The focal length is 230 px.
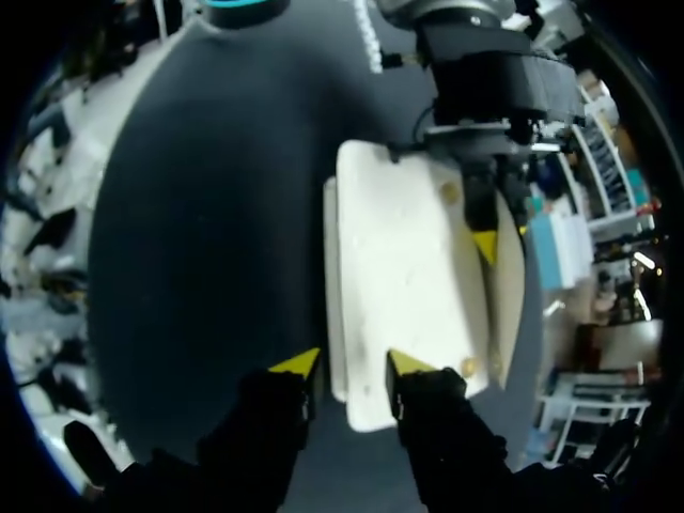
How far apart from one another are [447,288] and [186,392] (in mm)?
225

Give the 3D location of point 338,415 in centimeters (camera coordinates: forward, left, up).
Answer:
(17.0, 1.3, -13.2)

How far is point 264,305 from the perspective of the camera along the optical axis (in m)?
0.163

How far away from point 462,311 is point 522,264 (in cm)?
7.0

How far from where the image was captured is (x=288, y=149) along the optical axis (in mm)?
190

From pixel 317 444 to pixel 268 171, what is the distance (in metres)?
0.249

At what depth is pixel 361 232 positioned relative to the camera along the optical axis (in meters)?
0.145

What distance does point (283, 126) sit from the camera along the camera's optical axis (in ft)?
0.627

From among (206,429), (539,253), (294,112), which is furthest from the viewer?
(539,253)

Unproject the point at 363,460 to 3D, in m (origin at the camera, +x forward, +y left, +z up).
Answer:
(0.170, -0.011, -0.198)

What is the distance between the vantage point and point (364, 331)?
13.4 centimetres

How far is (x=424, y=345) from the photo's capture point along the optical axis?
0.150 meters

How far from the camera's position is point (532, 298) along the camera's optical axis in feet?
1.131

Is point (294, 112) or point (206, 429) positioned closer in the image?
point (206, 429)

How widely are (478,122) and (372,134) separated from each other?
154mm

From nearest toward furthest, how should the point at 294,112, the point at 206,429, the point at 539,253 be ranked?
the point at 206,429
the point at 294,112
the point at 539,253

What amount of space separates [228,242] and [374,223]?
113 millimetres

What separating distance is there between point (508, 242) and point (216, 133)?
0.266 meters

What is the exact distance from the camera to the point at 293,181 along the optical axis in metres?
0.187

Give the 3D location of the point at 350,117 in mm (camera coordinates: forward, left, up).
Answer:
(226, 3, 175)

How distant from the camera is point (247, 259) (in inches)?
6.42

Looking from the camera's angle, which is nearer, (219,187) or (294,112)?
(219,187)

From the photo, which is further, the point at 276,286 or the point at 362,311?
the point at 276,286
